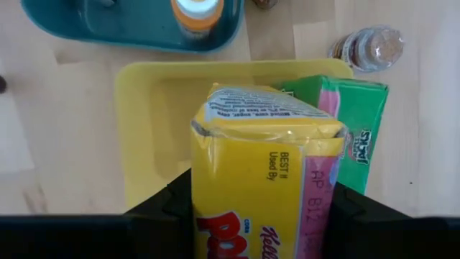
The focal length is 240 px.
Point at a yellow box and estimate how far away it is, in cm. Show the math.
Position in the image: (262, 173)
Edges: (192, 170), (336, 170)
Size in the image = 336 - 192 = 144 px
Actual size ≈ 3.9 cm
Distance from the camera = focal length · actual size / size in the image = 240 · 3.9 / 144 = 6.5 cm
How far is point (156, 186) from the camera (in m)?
0.251
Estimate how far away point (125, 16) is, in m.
0.220
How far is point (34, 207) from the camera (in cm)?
24.2
